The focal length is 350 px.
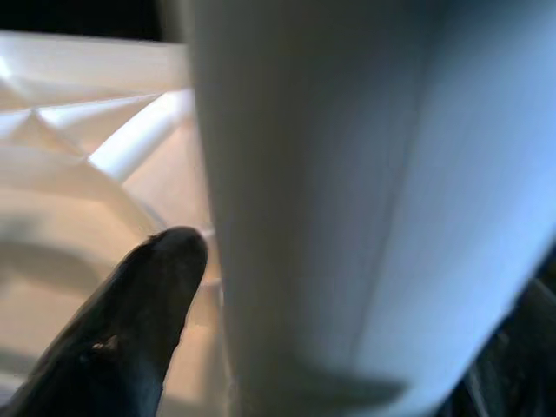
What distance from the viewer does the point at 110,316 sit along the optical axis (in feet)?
0.20

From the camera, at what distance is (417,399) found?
0.06m

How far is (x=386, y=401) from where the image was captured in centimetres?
6.4

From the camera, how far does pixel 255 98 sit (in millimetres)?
46

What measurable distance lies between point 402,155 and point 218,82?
0.03 metres

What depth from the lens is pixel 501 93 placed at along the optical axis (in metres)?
0.04

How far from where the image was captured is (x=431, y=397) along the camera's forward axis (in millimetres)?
64

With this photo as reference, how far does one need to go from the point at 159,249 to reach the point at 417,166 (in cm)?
5.6

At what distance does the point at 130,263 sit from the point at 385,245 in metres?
0.05

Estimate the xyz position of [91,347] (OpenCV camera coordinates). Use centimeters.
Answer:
(-3.0, 2.3, 5.8)

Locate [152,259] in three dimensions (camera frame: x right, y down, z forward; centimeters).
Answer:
(-2.6, 1.2, 7.4)

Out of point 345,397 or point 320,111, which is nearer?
point 320,111

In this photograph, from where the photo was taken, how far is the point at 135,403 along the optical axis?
0.06 meters

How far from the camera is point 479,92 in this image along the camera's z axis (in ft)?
0.13

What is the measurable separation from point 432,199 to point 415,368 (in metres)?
0.03

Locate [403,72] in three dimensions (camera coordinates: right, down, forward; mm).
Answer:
(14, -15, 40)

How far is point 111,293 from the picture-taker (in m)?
0.07

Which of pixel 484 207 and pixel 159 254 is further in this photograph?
pixel 159 254
